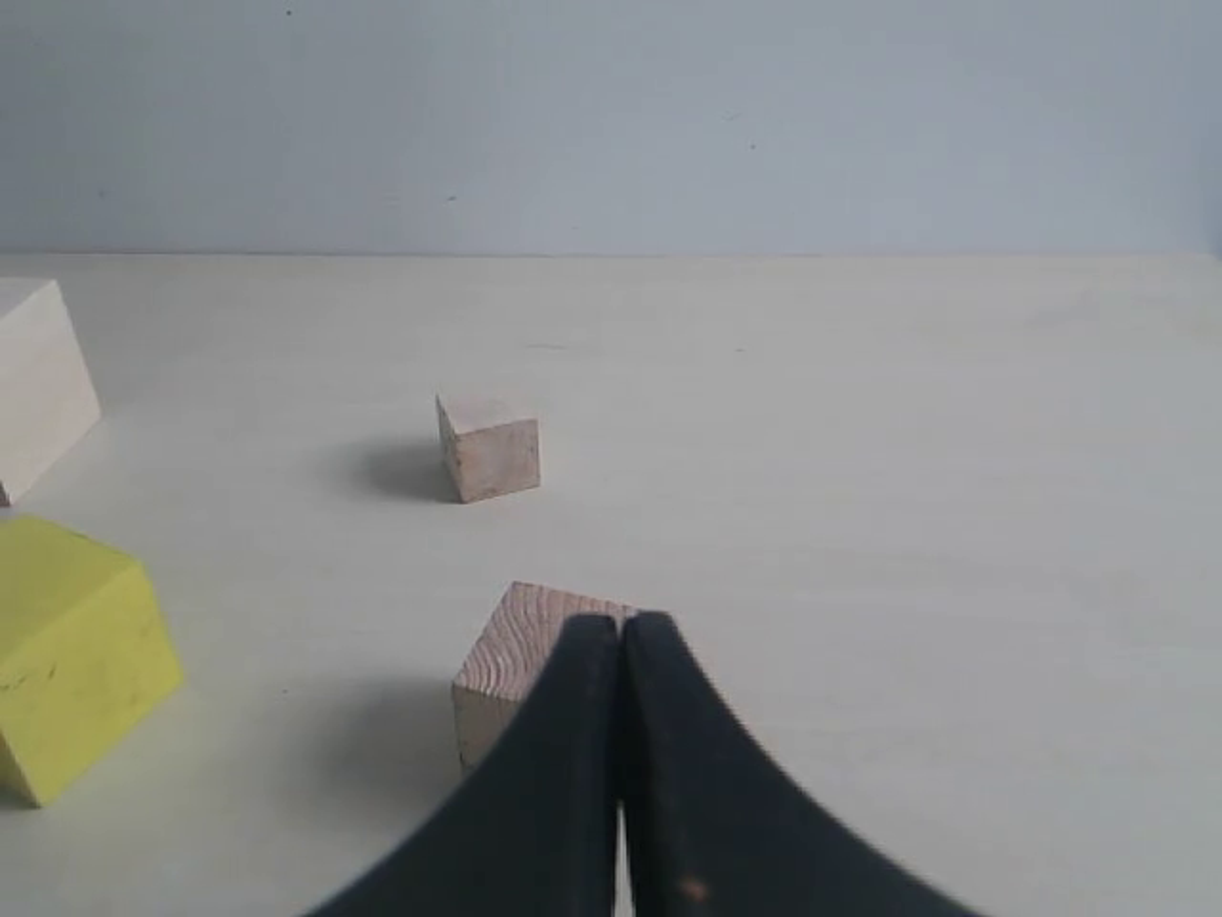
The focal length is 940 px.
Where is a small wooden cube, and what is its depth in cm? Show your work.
Position in the image: (491, 449)
Edge pixels: (484, 395), (499, 496)
Size in pixels = sqrt((499 - 484)^2 + (496 - 395)^2) = 102 px
True size ≈ 4.7 cm
Depth = focal length * true size / size in pixels = 940 * 4.7 / 102 = 43.3 cm
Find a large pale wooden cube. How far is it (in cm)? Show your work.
Position in the image: (39, 388)
Edge pixels: (50, 279), (50, 465)
Size in pixels = 465 - 279 = 186 px
True size ≈ 9.0 cm
Depth = focal length * true size / size in pixels = 940 * 9.0 / 186 = 45.5 cm
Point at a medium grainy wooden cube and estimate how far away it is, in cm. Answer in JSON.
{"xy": [510, 677], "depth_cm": 28.4}
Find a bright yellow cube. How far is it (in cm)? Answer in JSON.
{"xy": [75, 656], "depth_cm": 30.0}
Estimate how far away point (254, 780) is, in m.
0.313
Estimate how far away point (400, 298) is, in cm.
62.2
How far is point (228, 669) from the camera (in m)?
0.353
